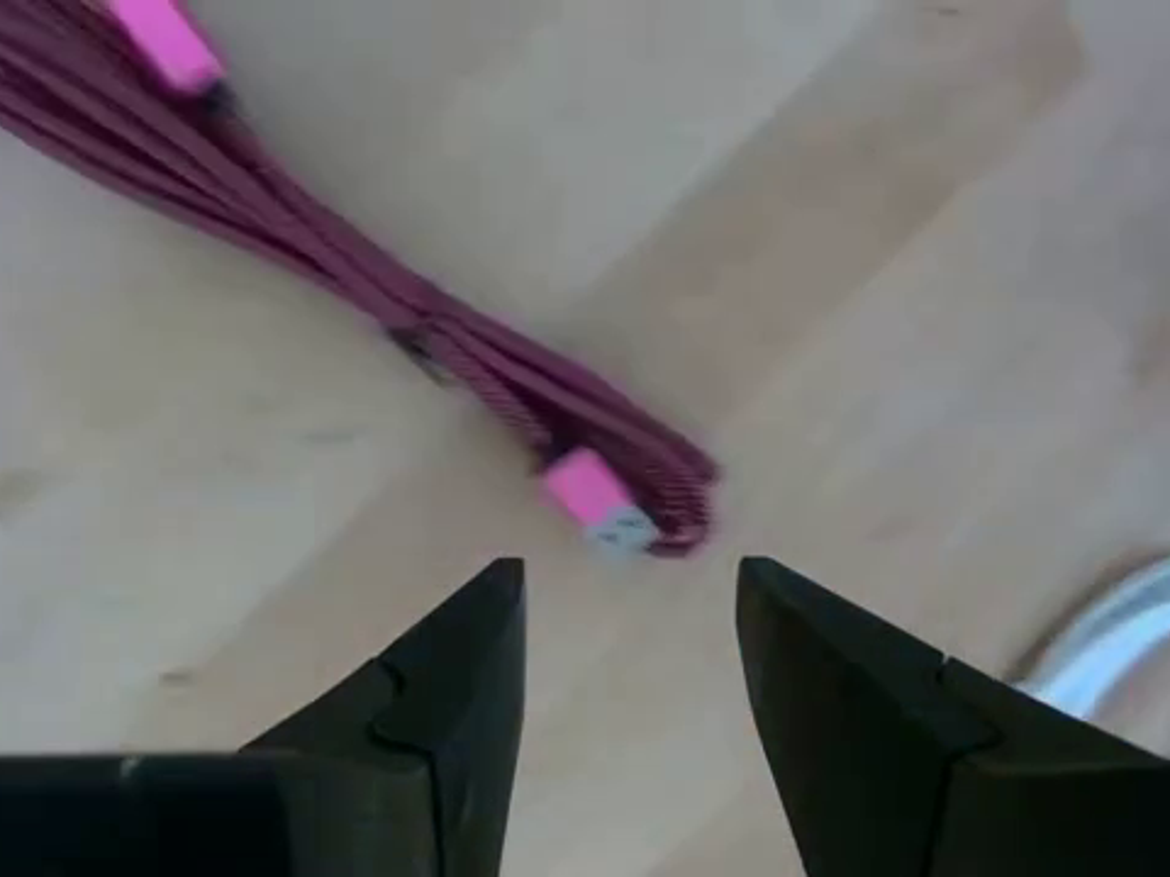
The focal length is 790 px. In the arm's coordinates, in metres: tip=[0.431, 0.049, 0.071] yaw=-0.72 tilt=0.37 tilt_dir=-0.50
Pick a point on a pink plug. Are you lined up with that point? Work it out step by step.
Pink plug: pixel (598, 503)
Spot straight below the gripper: (486, 453)
Gap right in the picture ≈ 0.023 m
Gap up in the picture ≈ -0.011 m
Picture right, in the arm's axes = (cos(yaw), sin(yaw)) = (cos(-0.72), sin(-0.72)) = (0.752, -0.659)
Picture up, in the arm's axes = (-sin(yaw), cos(yaw)) = (0.659, 0.752)
Move = gap right · picture right + gap up · picture up = 0.023 · (0.752, -0.659) + (-0.011) · (0.659, 0.752) = (0.010, -0.023) m
Target = tip + move = (0.431, 0.049) + (0.010, -0.023) = (0.441, 0.026) m
Distance to move = √(0.010² + (-0.023)²) = 0.025 m
Lined up (within 0.02 m)? 0.025 ≥ 0.02, so no
